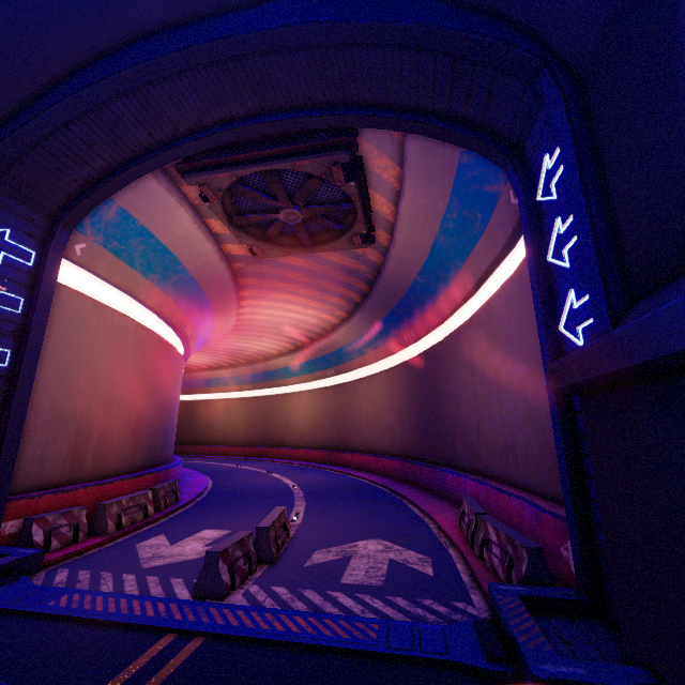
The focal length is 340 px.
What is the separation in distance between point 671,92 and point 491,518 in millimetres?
8384

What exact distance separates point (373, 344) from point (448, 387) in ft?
34.0

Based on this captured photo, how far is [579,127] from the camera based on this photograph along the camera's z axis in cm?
531

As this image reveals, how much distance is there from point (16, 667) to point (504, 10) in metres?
12.6

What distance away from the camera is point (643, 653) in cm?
397

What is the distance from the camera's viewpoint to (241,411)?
45906mm

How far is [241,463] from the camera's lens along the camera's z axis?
35.0 meters

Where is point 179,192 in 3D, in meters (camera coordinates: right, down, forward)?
(-5.85, -5.39, 12.27)

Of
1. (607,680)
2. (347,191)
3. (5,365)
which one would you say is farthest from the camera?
(347,191)

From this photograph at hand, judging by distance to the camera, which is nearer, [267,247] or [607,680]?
[607,680]

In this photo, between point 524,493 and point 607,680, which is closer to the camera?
point 607,680

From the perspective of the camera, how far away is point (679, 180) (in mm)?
3658

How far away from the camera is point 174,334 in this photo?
1997 centimetres

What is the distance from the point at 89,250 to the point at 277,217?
6.52 meters

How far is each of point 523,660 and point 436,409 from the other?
1452 centimetres

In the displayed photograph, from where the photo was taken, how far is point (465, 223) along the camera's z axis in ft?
38.3

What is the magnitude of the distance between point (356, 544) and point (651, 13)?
37.8 ft

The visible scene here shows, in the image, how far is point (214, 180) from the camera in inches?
434

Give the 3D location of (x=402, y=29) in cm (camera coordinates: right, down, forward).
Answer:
(117, -607, 664)

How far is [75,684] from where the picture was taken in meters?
4.30

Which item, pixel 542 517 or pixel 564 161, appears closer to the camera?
pixel 564 161

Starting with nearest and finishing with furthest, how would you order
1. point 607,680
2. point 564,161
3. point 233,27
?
point 607,680 → point 564,161 → point 233,27

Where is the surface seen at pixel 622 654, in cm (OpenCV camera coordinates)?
(370, 413, 453)
